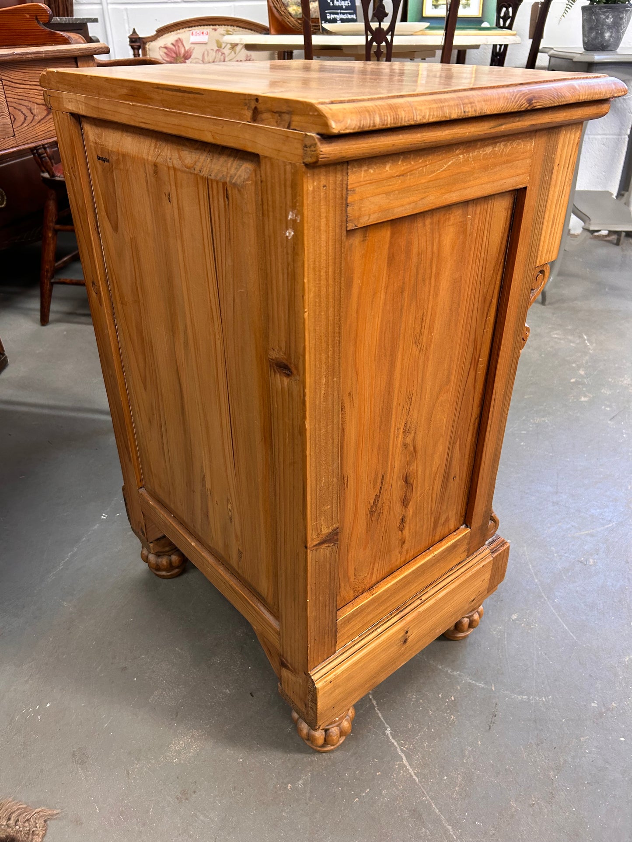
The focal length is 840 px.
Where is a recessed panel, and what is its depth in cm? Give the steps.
Location: (190, 332)
Edges: (153, 133), (271, 604)
Apparent span = √((271 - 153)² + (604 - 133)²) = 486 px
Actual span ≈ 60.6 cm
Depth = focal length · actual span / apparent span = 840 · 60.6 / 486 = 104.7 cm
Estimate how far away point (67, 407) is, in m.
2.02
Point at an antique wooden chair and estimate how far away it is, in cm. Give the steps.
Location: (198, 53)
Edges: (130, 45), (275, 53)
Apparent span = √((275 - 130)² + (53 - 45)²) = 145 px
Actual span ≈ 50.9 cm
Depth = focal length · actual span / apparent span = 840 · 50.9 / 145 = 294.9 cm
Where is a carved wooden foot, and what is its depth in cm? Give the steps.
Location: (326, 732)
Edges: (298, 735), (350, 727)
Apparent span = √((350 - 298)² + (735 - 727)²) = 53 px
Actual span ≈ 7.1 cm
Depth = focal length · actual span / apparent span = 840 · 7.1 / 53 = 112.5 cm
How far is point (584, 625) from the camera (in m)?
1.37
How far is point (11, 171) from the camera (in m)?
2.73
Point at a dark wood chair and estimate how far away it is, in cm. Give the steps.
Location: (53, 229)
Edges: (46, 323), (53, 148)
Apparent span = √((53 - 46)² + (323 - 148)²) = 175 px
Actual span ≈ 50.6 cm
Depth = focal length · actual span / apparent span = 840 · 50.6 / 175 = 242.9 cm
